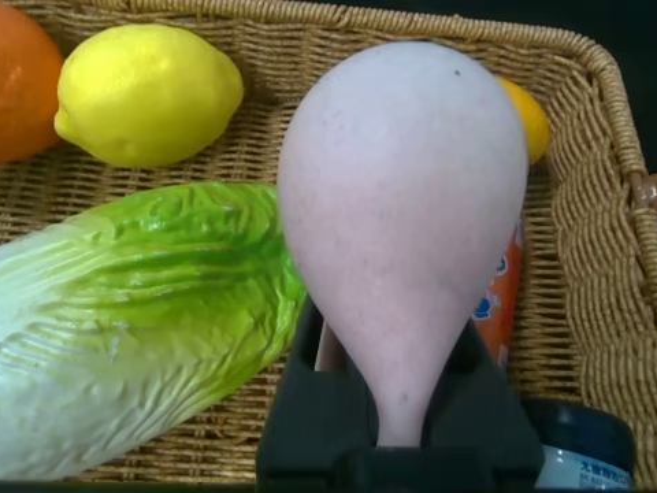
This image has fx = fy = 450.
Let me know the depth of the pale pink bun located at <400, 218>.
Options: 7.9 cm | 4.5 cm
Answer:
7.9 cm
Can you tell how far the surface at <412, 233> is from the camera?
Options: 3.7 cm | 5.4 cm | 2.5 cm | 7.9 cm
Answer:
7.9 cm
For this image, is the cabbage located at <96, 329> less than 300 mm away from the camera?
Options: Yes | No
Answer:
Yes
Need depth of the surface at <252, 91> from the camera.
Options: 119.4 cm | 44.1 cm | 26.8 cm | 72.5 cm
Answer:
26.8 cm
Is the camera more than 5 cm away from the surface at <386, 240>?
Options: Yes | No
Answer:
Yes
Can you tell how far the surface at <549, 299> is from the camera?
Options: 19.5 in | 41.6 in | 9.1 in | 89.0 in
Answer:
9.1 in
